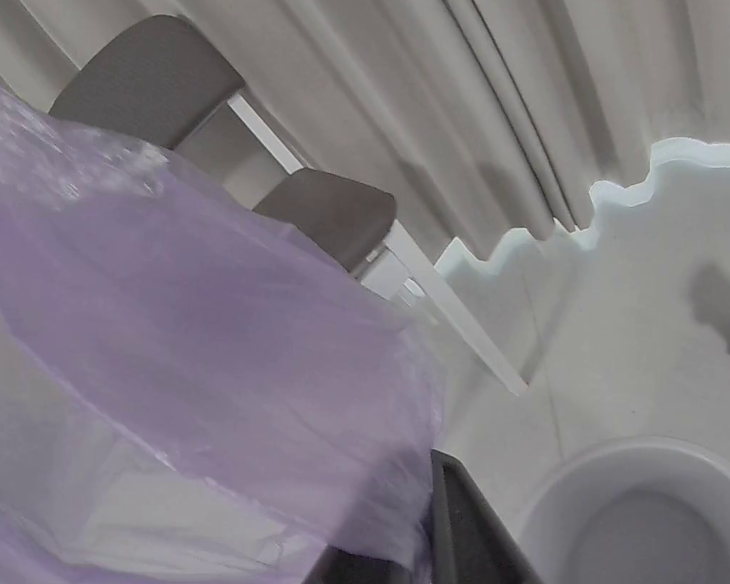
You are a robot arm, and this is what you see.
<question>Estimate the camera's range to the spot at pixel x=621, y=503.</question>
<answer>Approx. 13.8 in.</answer>
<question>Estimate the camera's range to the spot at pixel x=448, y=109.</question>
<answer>Approx. 23.2 in.</answer>
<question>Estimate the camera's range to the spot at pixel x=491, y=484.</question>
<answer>Approx. 20.9 in.</answer>
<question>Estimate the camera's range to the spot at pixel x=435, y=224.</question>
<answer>Approx. 32.3 in.</answer>
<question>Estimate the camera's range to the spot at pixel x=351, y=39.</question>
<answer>Approx. 19.5 in.</answer>
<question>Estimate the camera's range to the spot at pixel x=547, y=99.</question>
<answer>Approx. 19.5 in.</answer>
